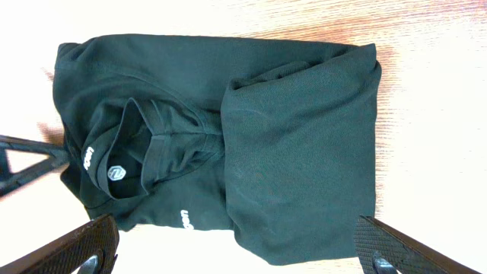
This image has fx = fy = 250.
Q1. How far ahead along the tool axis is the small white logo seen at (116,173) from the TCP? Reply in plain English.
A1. 15.2 centimeters along the approach axis.

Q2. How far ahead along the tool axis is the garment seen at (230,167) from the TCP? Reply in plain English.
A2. 12.0 centimeters along the approach axis.

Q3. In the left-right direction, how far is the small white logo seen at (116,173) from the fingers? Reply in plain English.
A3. Just about 13.6 centimeters to the left.

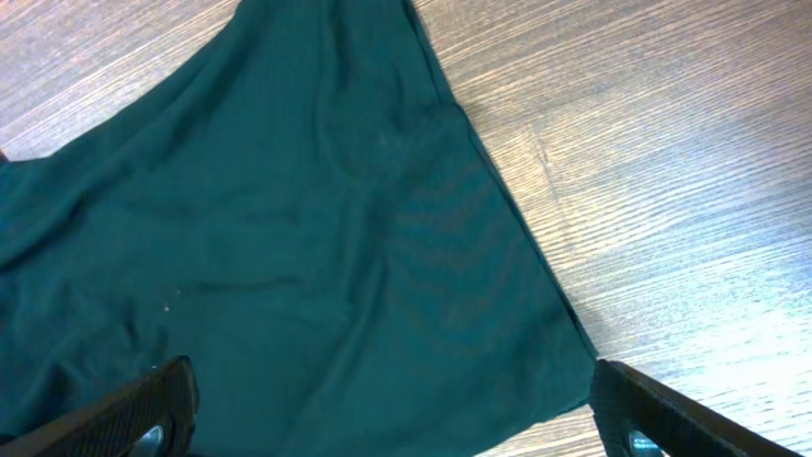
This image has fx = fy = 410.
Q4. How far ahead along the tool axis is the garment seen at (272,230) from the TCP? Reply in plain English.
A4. 22.0 centimeters along the approach axis.

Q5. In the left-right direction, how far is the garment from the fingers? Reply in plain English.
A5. Just about 10.3 centimeters to the left.

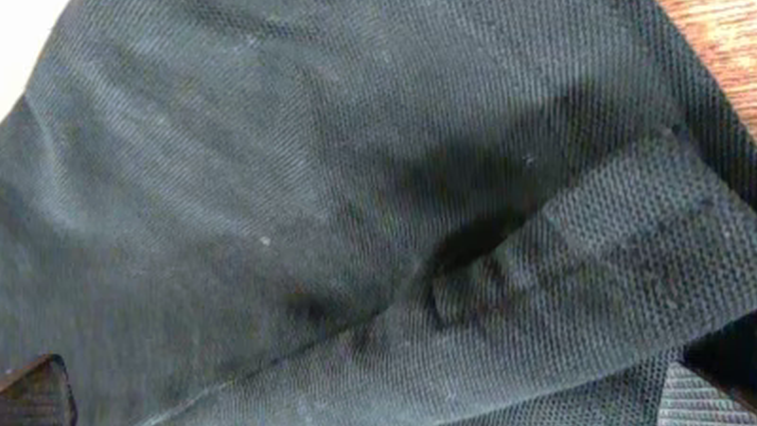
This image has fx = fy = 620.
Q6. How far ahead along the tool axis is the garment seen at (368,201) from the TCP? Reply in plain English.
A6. 3.4 centimeters along the approach axis.

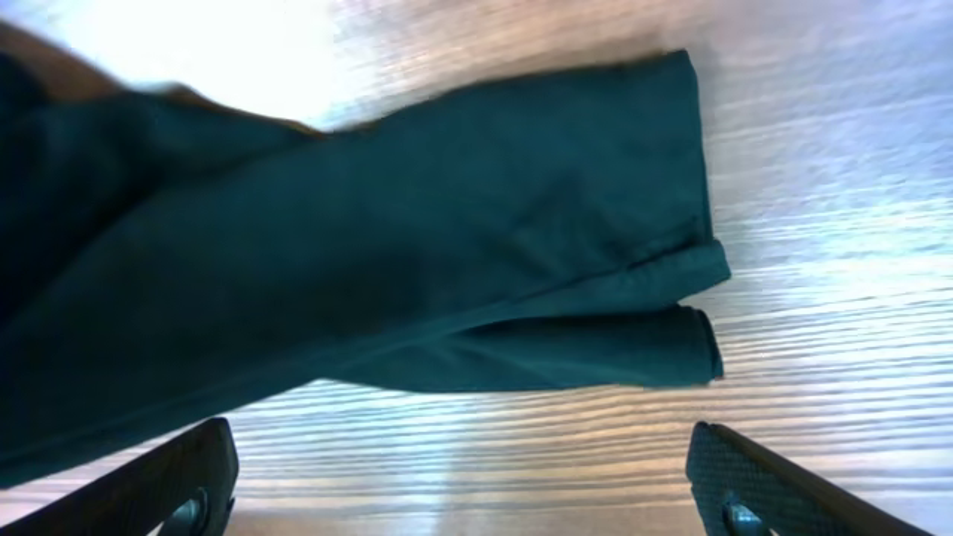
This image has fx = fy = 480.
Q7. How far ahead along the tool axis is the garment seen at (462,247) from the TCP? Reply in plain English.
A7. 14.5 centimeters along the approach axis.

